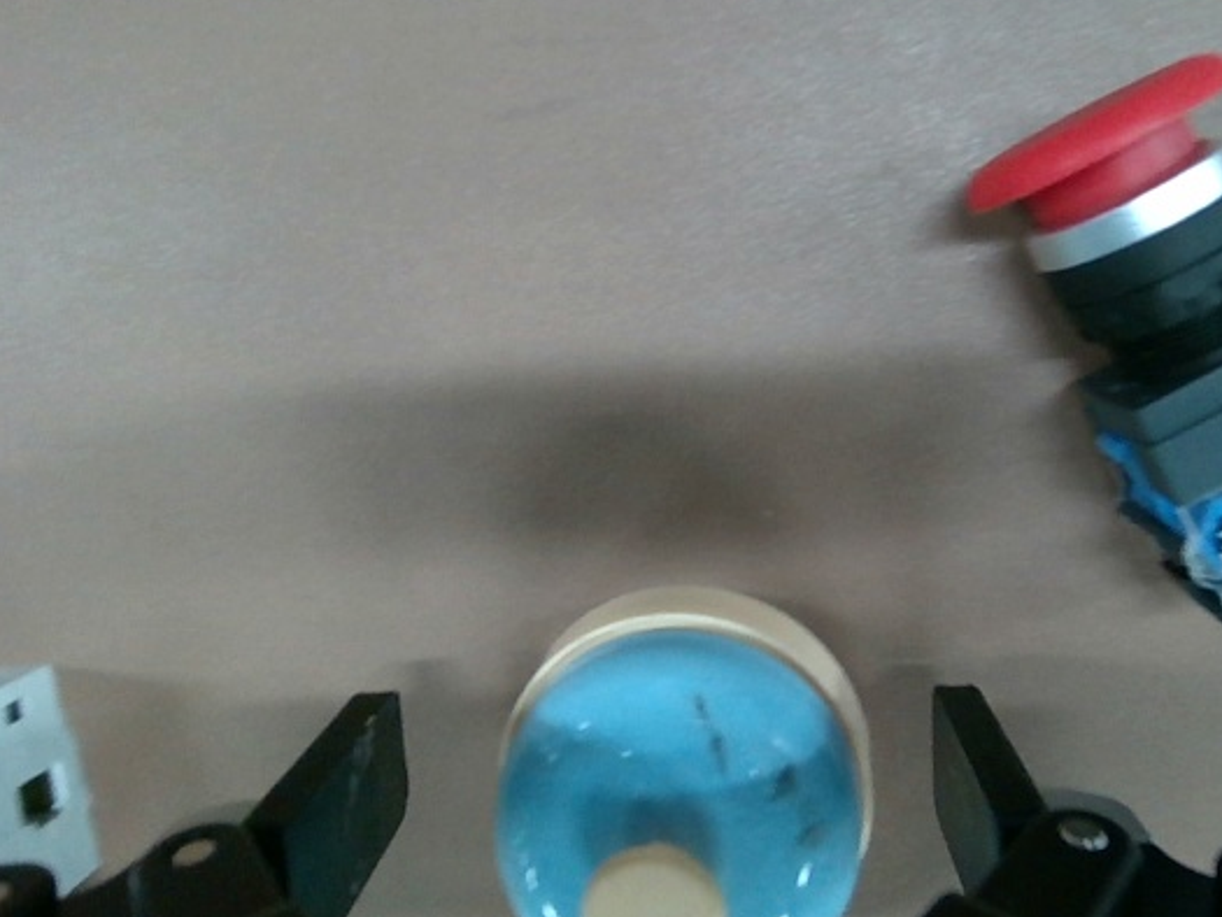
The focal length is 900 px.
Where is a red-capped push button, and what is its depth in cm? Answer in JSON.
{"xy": [1127, 143], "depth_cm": 11.4}
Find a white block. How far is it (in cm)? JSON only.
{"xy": [31, 776], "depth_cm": 16.4}
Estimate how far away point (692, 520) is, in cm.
15.8
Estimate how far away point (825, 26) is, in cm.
14.6
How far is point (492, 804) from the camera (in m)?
0.167
